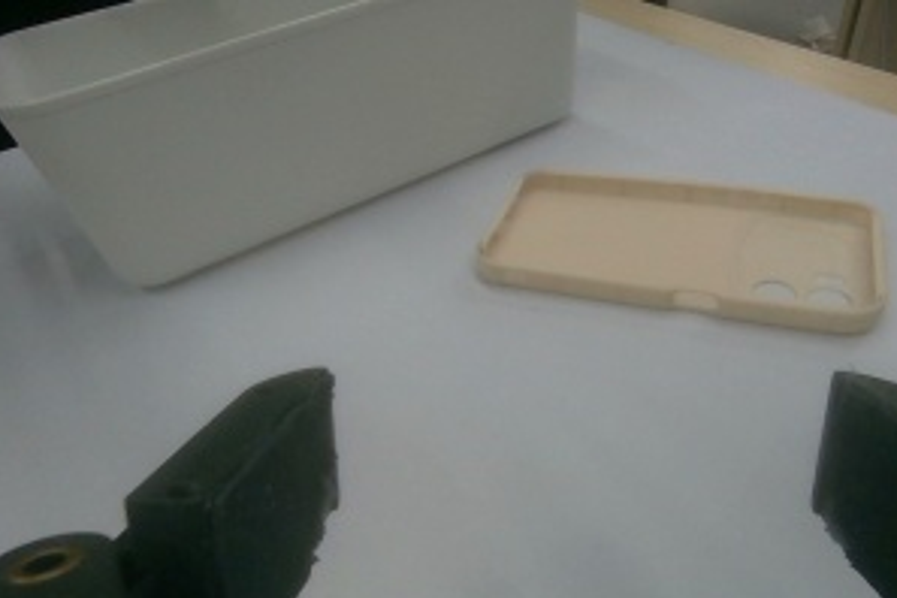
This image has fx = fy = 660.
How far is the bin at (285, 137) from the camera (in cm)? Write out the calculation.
Physical size ≈ 25.5 cm
Edge pixels: (41, 170), (574, 33)
Size in the image = √((574 − 41)² + (170 − 33)²) = 550 px
Depth = focal length × physical size / size in the image = 660 × 25.5 / 550 = 30.6 cm
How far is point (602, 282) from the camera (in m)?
0.273
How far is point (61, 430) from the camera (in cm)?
24.8
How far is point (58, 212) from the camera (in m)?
0.357
